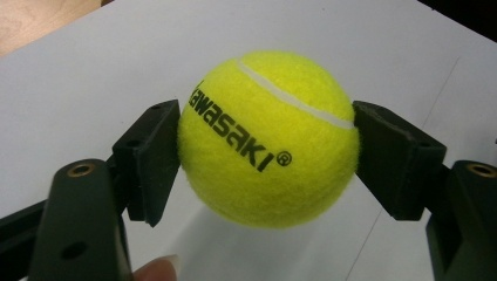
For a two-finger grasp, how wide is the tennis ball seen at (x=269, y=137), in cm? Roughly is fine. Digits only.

7

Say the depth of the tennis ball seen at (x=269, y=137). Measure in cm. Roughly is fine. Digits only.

8

